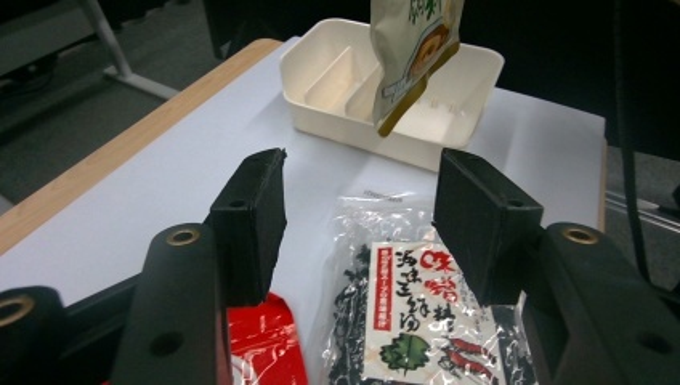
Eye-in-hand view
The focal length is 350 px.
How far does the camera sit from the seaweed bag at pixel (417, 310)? 0.272 m
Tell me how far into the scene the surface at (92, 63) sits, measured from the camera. 1.851 m
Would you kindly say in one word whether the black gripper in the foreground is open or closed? Open
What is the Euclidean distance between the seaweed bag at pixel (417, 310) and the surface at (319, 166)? 0.206 m
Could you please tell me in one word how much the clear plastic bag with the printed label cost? Unknown
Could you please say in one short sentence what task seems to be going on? Packaged food items seem to be being picked up and sorted into a tray.
